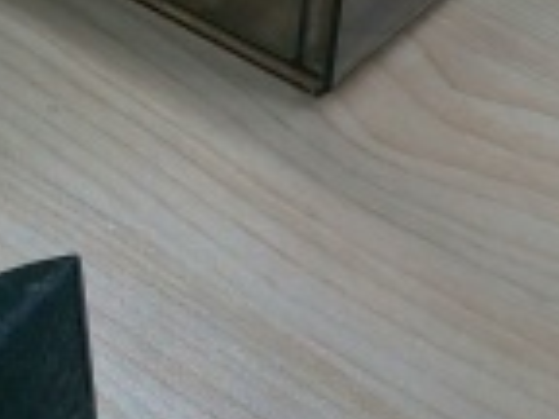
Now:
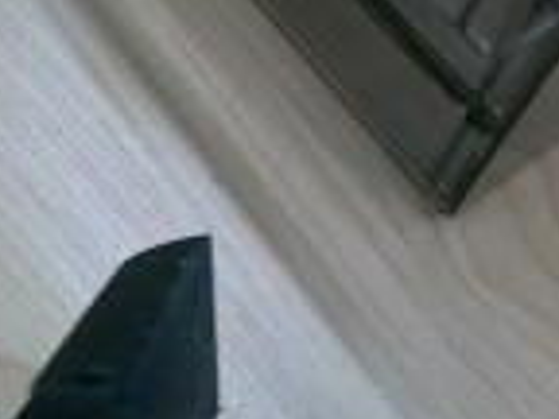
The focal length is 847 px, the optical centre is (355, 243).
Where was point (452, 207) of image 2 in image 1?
[327, 85]
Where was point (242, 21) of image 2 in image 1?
out of view
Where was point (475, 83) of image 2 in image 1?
out of view
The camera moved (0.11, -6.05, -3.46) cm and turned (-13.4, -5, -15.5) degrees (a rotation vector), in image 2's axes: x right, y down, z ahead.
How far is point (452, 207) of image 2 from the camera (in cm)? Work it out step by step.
Match in image 1: (327, 85)
Lens distortion: small
Without the rotation = (327, 85) rotated by (13.4, 5, 15.5) degrees = (476, -124)
Parallax in y = -124 - 207 = -331 px
Pixels from centre = -124 - 243 = -367 px
Depth = (focal length * move down - pixels from centre * move ahead) / parallax = (847 * (-6.05) - (-367) * (-3.46)) / (-331) = (-5124.35 - 1269.82) / (-331) = -6394.17 / (-331) = 19.3 cm
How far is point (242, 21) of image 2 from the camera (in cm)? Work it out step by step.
Match in image 1: out of view, so can't triangulate
Estimated depth ≈ 20.6 cm
